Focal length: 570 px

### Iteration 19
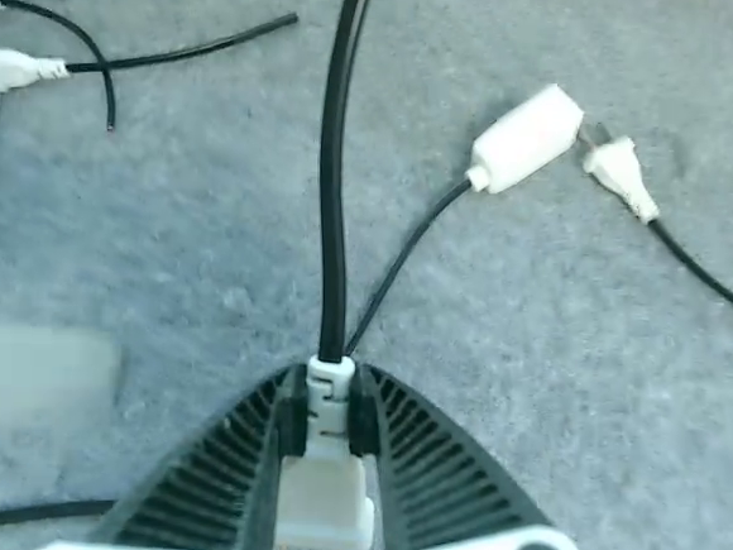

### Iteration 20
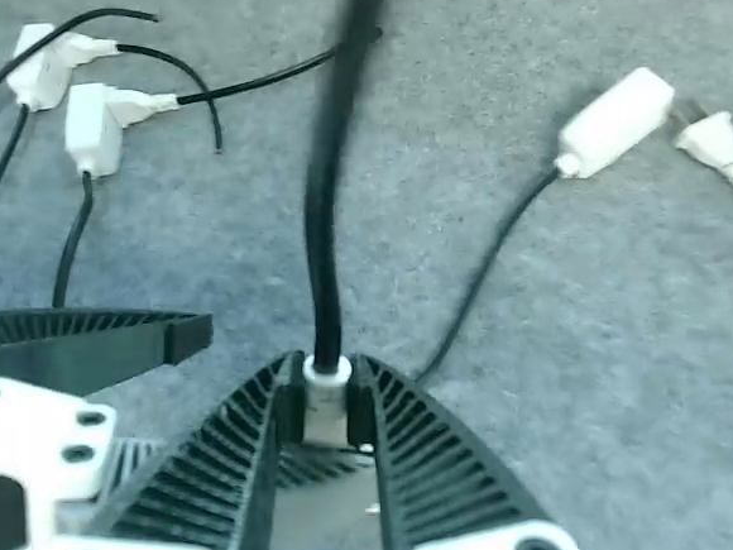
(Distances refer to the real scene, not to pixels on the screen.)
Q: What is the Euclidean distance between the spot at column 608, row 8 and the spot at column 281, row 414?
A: 338 millimetres
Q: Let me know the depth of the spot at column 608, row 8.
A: 346 millimetres
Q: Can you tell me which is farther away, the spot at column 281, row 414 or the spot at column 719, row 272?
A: The spot at column 719, row 272
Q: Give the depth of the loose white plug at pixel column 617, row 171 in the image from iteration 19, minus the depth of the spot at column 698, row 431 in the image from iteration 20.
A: 44 millimetres
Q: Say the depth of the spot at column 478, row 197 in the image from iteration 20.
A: 305 millimetres
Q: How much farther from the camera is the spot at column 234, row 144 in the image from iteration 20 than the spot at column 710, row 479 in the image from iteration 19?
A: 127 millimetres
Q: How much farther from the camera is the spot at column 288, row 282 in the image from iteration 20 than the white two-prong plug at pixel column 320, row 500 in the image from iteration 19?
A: 168 millimetres
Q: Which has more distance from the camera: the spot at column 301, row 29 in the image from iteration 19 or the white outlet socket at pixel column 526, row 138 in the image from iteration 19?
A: The spot at column 301, row 29 in the image from iteration 19
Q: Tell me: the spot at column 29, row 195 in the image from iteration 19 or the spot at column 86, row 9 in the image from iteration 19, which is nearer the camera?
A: The spot at column 29, row 195 in the image from iteration 19
